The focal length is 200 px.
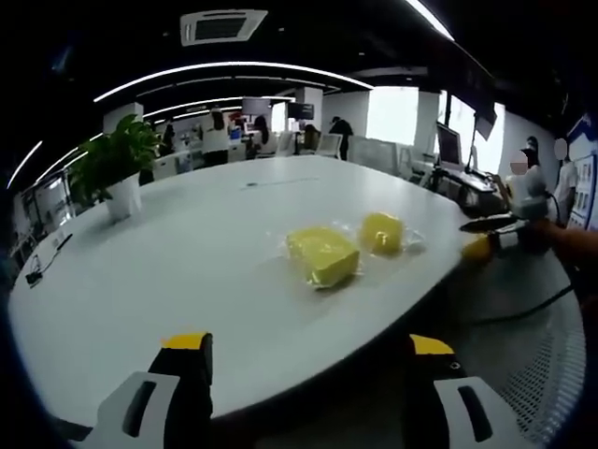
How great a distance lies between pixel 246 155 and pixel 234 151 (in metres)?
0.25

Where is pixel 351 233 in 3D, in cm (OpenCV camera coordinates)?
(8.3, -2.2, 37.9)

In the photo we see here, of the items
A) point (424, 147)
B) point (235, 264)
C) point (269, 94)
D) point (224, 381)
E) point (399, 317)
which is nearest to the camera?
point (224, 381)

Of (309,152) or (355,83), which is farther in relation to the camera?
(355,83)

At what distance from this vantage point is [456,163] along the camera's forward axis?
31.46 inches

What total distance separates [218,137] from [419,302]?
2.81 meters

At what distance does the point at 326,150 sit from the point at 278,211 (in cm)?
286.9

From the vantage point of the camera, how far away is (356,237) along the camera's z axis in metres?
0.37

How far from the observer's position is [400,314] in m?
0.22

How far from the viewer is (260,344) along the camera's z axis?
0.18m

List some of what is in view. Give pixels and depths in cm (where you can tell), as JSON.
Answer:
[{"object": "larger-looking block", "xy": [322, 254], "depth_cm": 24.8}, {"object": "white counter", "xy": [187, 253], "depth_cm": 30.1}, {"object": "potted plant", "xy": [117, 168]}]

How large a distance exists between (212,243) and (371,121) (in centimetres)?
583.5

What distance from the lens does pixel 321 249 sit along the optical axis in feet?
0.84

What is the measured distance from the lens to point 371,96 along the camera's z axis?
4.25 meters

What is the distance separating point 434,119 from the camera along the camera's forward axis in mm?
3315

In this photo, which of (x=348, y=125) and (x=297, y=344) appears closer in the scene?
(x=297, y=344)

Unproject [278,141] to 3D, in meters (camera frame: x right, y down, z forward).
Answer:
(-0.435, -1.480, 2.556)

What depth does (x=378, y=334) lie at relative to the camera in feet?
0.64
